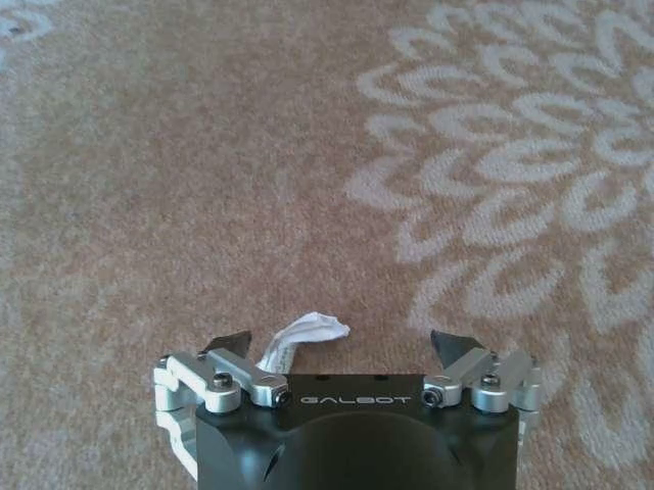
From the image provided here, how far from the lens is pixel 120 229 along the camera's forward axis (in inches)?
10.47

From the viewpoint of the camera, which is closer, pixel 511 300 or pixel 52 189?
pixel 511 300

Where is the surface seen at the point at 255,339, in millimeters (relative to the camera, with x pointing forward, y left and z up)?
(228, 38, -52)

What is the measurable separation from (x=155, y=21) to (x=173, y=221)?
0.711ft

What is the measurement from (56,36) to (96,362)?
1.021ft

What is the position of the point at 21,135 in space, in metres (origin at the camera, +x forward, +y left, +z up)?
(0.308, 0.234, 0.088)

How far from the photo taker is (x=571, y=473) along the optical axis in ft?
0.624

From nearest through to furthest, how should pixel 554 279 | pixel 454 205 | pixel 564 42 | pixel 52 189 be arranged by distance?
pixel 554 279, pixel 454 205, pixel 52 189, pixel 564 42

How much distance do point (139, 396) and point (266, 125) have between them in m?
0.201

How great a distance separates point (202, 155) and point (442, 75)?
195mm

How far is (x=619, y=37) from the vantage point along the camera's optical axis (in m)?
0.313

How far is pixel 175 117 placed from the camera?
1.008ft

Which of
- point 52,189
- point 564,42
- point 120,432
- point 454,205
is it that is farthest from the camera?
point 564,42

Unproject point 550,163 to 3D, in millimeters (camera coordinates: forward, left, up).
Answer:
(268, -154, 57)

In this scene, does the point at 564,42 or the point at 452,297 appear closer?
the point at 452,297

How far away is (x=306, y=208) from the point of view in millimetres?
264

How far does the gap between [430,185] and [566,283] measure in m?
0.100

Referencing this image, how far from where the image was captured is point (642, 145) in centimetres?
26.8

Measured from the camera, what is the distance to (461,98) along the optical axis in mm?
298

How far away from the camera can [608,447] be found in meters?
0.194

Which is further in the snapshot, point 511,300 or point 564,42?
point 564,42

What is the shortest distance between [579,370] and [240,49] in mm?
337

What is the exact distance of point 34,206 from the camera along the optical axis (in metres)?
0.278
